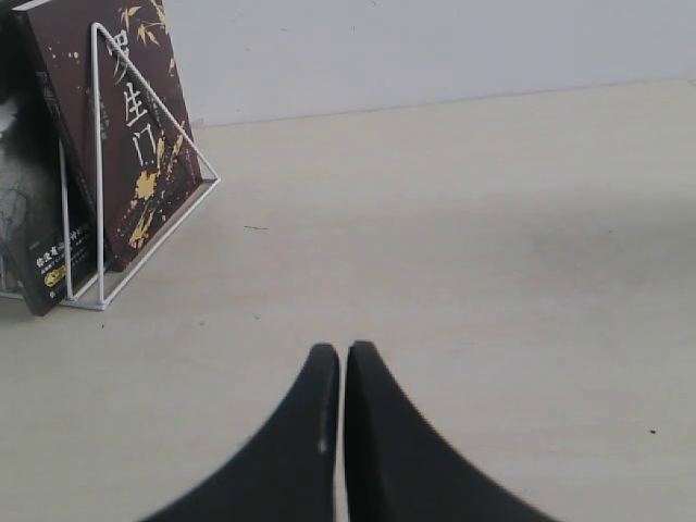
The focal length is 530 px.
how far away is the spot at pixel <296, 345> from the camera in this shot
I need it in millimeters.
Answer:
The depth at the spot at pixel <296, 345> is 352 mm.
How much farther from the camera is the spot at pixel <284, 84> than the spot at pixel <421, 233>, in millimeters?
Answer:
From the viewpoint, the spot at pixel <284, 84> is farther than the spot at pixel <421, 233> by approximately 209 mm.
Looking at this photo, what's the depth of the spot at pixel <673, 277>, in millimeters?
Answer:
Along the camera's viewing axis, the spot at pixel <673, 277> is 369 mm out.
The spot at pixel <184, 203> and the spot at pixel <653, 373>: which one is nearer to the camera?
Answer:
Of the spot at pixel <184, 203> and the spot at pixel <653, 373>, the one in front from the camera's view is the spot at pixel <653, 373>.
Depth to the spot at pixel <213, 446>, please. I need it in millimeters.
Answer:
The estimated depth of the spot at pixel <213, 446> from the camera is 296 mm.
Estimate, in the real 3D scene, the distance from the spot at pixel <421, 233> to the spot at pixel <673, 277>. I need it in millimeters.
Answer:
Measured point to point, the spot at pixel <421, 233> and the spot at pixel <673, 277> are 179 mm apart.
